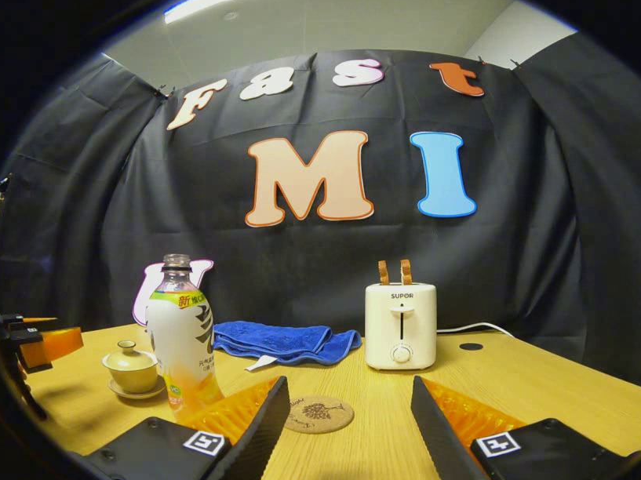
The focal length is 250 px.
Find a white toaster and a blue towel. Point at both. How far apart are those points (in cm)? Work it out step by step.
White toaster: pixel (399, 307), depth: about 41.7 cm
Blue towel: pixel (242, 338), depth: about 51.1 cm
Difference in the image plane: about 34.7 cm
Depth difference = 51.1 - 41.7 = 9.4 cm
Distance = sqrt(difference in the image plane^2 + depth difference^2) = sqrt(34.7^2 + 9.4^2) = 36.0 cm
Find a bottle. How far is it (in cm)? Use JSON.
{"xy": [180, 314], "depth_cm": 17.6}
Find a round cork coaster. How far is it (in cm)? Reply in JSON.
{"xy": [319, 414], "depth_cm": 27.2}
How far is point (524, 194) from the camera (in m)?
0.600
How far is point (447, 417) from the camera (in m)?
0.094
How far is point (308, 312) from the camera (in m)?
0.692
